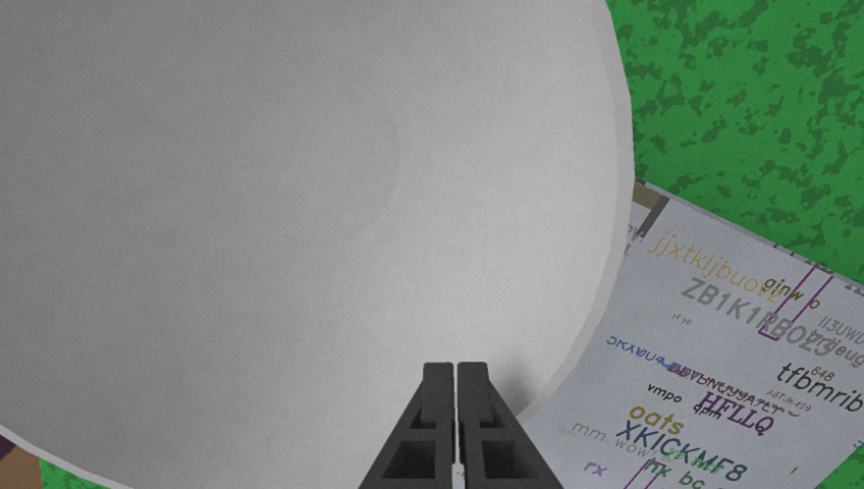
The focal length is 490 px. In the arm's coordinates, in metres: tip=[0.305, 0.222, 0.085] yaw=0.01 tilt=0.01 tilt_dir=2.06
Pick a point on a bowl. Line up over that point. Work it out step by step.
Bowl: pixel (294, 223)
Where the gripper would land: (453, 308)
Gap right in the picture: about -0.054 m
Gap up in the picture: about 0.021 m
Picture right, in the arm's axes = (cos(yaw), sin(yaw)) = (cos(0.01), sin(0.01)) = (1.000, 0.010)
Picture up, in the arm's axes = (-sin(yaw), cos(yaw)) = (-0.010, 1.000)
Move = gap right * picture right + gap up * picture up = -0.054 * (1.000, 0.010) + 0.021 * (-0.010, 1.000) = (-0.054, 0.020) m
New position = tip + move = (0.305, 0.222) + (-0.054, 0.020) = (0.251, 0.242) m
Length of the move = sqrt((-0.054)^2 + 0.020^2) = 0.058 m
Lined up to begin with (within 0.02 m)? 0.058 >= 0.02, so no
